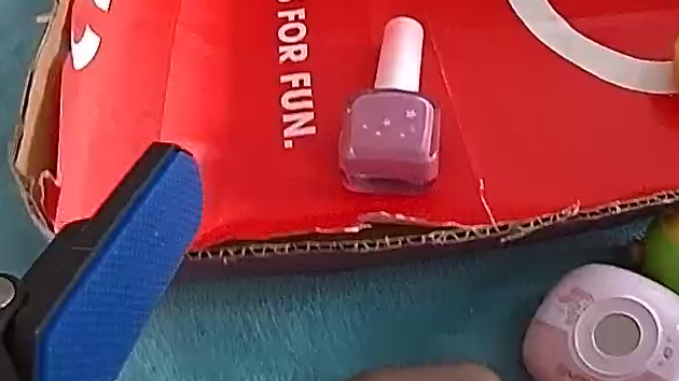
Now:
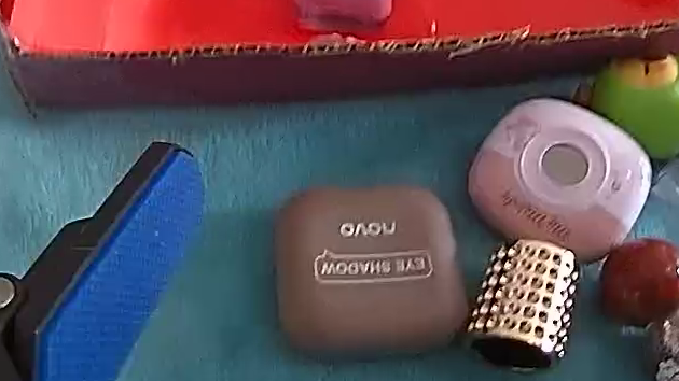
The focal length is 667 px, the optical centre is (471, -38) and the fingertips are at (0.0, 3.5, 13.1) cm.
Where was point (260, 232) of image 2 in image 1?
out of view
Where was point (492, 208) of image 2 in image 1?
[546, 378]
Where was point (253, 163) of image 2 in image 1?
[310, 337]
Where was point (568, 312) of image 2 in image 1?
out of view
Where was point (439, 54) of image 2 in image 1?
[490, 239]
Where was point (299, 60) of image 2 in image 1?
[350, 253]
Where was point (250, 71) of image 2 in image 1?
[301, 261]
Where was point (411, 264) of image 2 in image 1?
out of view
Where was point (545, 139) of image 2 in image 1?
[598, 310]
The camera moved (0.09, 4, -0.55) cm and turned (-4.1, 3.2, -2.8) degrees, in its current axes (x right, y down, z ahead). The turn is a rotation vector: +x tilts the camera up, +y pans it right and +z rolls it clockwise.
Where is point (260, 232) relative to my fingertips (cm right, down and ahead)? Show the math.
Same point in image 1: out of view, so can't triangulate
Depth: about 17.4 cm
Right of the camera: about -6.1 cm
Down from the camera: about 7.8 cm
From the fingertips = (right, down, depth) - fingertips = (-6.1, 7.8, 17.4) - (0.0, 3.5, 13.1) = (-6.1, 4.3, 4.3) cm
Between the fingers? no
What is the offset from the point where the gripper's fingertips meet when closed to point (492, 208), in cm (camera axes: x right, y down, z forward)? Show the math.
Same point in image 1: (546, 378)
Lens distortion: too large to triangulate
Depth: about 18.4 cm
Right of the camera: about 0.6 cm
Down from the camera: about 7.1 cm
From the fingertips = (right, down, depth) - fingertips = (0.6, 7.1, 18.4) - (0.0, 3.5, 13.1) = (0.6, 3.6, 5.3) cm
Between the fingers? no
